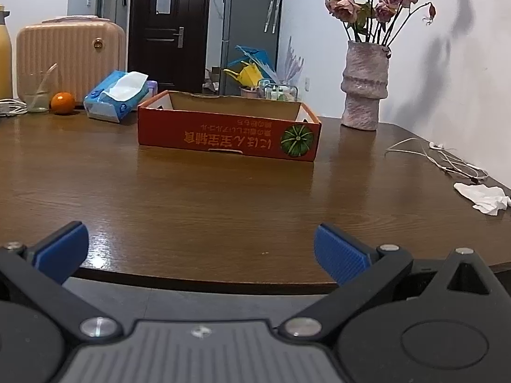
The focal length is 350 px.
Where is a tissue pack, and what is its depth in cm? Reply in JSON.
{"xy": [120, 95], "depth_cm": 77.4}
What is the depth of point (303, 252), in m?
0.328
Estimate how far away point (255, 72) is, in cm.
297.1
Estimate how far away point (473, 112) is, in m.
0.636
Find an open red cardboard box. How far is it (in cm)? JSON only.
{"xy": [229, 133], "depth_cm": 60.2}
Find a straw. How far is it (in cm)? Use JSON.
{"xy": [38, 95], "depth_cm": 83.5}
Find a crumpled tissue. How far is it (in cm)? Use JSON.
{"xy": [482, 198], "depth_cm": 43.4}
